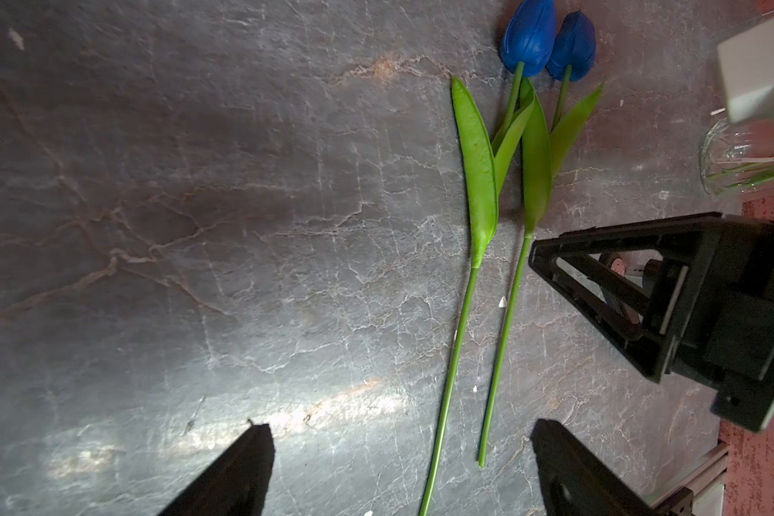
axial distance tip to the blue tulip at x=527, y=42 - 18.0 centimetres
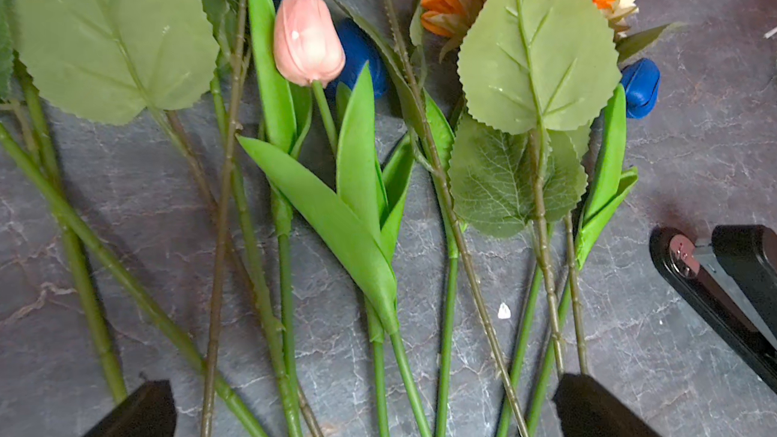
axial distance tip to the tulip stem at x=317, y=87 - 13.8 centimetres
